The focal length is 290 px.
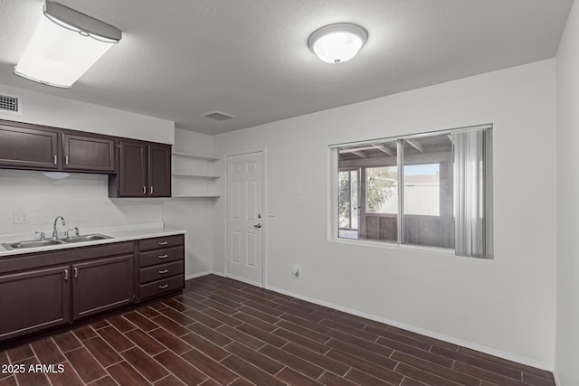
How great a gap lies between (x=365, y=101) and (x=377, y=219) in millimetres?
1356

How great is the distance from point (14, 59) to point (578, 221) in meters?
3.97

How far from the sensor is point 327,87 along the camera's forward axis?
295cm

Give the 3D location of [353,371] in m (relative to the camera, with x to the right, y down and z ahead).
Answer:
(0.50, 1.42, 2.33)

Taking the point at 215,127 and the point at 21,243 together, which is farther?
the point at 215,127

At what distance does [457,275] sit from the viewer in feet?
8.98

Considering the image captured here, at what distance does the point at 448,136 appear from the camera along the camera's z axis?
113 inches

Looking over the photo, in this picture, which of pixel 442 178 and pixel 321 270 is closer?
pixel 442 178

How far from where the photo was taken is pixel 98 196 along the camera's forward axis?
3777 mm

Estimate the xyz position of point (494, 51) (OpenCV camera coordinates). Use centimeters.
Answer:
(153, -106, 220)

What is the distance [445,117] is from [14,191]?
4.48 meters

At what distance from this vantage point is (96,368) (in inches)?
92.8

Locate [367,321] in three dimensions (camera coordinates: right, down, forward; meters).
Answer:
(0.86, 1.41, 3.24)

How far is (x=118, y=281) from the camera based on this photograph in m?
3.42

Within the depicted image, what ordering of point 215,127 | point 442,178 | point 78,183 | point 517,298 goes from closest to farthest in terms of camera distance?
point 517,298
point 442,178
point 78,183
point 215,127

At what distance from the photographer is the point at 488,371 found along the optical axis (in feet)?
7.62

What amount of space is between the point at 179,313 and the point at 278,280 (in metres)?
1.38

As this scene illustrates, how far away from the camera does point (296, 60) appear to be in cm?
236

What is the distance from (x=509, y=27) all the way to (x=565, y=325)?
6.46ft

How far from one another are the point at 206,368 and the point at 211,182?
11.0ft

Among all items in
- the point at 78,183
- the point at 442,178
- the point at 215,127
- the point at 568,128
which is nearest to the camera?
the point at 568,128

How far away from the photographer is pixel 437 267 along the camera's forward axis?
112 inches

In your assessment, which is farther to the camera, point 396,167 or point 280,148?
point 280,148
